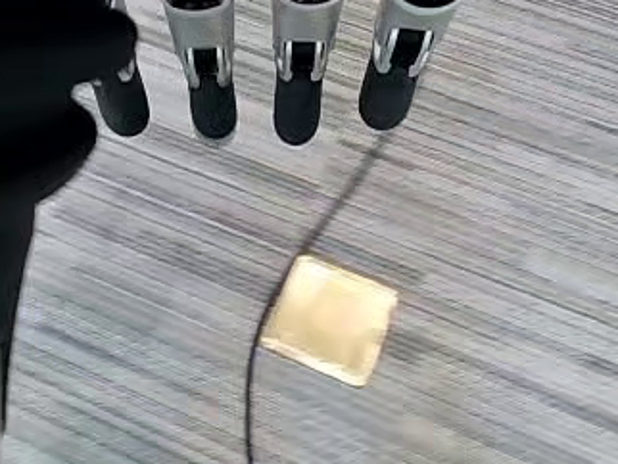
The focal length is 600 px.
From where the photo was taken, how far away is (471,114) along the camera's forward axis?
692mm

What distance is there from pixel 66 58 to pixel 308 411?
54.3 centimetres

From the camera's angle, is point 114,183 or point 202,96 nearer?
point 202,96

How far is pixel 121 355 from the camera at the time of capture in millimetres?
561

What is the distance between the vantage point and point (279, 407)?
0.565 meters

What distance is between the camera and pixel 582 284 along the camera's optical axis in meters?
0.635

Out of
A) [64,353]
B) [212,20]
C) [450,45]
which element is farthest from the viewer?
[450,45]

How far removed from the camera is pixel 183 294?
582mm

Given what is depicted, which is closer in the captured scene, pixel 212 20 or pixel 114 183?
pixel 212 20

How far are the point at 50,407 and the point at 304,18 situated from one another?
0.506 metres

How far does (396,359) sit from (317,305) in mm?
92

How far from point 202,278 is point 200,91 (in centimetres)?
42.1

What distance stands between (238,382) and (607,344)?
360mm

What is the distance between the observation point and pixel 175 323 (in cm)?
57.4

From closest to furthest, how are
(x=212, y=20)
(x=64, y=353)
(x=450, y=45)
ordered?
(x=212, y=20), (x=64, y=353), (x=450, y=45)

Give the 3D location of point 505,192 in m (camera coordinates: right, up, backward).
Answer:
(0.204, 0.040, -0.664)

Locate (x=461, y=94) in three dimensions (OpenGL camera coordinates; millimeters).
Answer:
(166, 150, -698)

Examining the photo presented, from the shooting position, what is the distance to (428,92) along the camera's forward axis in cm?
69.4

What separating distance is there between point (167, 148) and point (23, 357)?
0.254 metres

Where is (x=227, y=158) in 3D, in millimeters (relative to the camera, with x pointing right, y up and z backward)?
(-86, 76, -627)

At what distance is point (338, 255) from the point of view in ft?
2.036

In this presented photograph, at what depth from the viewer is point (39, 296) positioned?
1.885 ft

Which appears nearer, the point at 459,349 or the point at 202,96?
the point at 202,96
